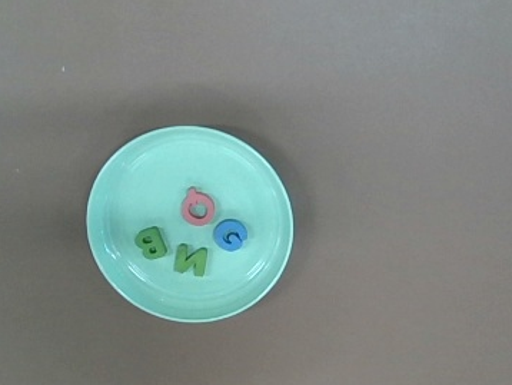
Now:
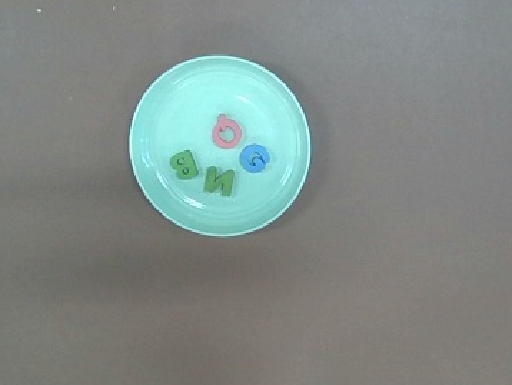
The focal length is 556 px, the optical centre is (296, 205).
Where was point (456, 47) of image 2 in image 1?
[457, 108]
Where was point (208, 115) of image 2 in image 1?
[176, 188]
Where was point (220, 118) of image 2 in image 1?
[190, 191]
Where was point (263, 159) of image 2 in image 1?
[240, 236]
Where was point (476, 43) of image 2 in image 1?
[480, 103]
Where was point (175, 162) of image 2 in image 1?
[140, 240]
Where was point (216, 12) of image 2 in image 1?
[181, 72]
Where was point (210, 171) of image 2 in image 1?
[181, 248]
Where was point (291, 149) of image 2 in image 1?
[271, 223]
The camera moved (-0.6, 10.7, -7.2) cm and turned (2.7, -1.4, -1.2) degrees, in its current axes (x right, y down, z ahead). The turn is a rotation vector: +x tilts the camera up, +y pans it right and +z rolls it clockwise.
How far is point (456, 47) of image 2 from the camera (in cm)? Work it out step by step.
Match in image 1: (457, 108)
Lens distortion: small
With the camera's turn undone = (457, 108) rotated by (-2.7, 1.4, 1.2) degrees = (472, 138)
Parallax in y = 138 − 47 = 91 px
Pixels from centre = 138 − 205 = -67 px
Depth = (focal length × move down − pixels from centre × move ahead) ÷ parallax = (556 × 10.7 − (-67) × (-7.2)) ÷ 91 = (5949.2 − 482.4) ÷ 91 = 5466.8 ÷ 91 = 60.1 cm
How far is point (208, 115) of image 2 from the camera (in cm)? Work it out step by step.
Match in image 1: (176, 188)
Lens distortion: small
With the camera's turn undone = (176, 188) rotated by (-2.7, 1.4, 1.2) degrees = (190, 212)
Parallax in y = 212 − 115 = 97 px
Pixels from centre = 212 − 205 = 7 px
Depth = (focal length × move down − pixels from centre × move ahead) ÷ parallax = (556 × 10.7 − 7 × (-7.2)) ÷ 97 = (5949.2 − (-50.4)) ÷ 97 = 5999.6 ÷ 97 = 61.9 cm
